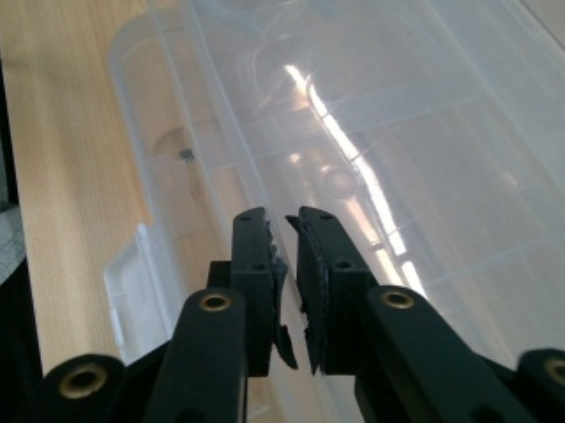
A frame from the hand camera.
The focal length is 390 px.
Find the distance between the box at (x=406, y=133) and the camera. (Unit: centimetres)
31.4 centimetres.
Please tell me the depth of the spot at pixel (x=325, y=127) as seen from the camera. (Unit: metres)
0.304 metres.
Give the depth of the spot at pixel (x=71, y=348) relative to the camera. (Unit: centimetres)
23.0 centimetres.
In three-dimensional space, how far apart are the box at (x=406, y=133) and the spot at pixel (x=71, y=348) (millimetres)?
287 millimetres.
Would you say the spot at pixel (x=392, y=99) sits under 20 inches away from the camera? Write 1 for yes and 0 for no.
1
